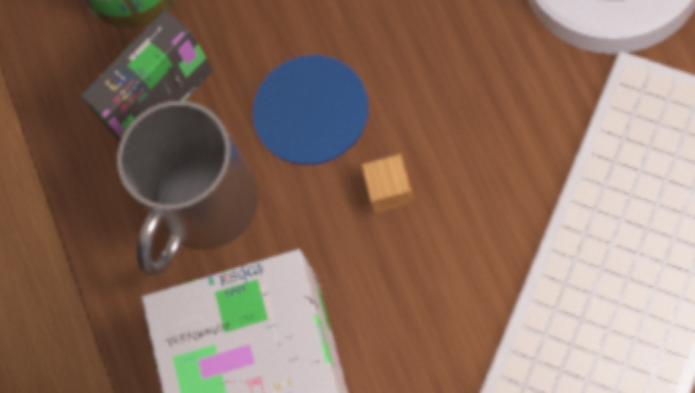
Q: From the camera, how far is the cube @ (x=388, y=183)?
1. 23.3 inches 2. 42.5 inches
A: 2
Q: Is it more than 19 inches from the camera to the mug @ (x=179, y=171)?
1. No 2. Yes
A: 2
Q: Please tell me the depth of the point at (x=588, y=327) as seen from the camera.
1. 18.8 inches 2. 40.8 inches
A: 2
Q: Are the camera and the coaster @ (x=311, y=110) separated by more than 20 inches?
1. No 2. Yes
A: 2
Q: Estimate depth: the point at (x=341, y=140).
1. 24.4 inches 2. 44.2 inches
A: 2
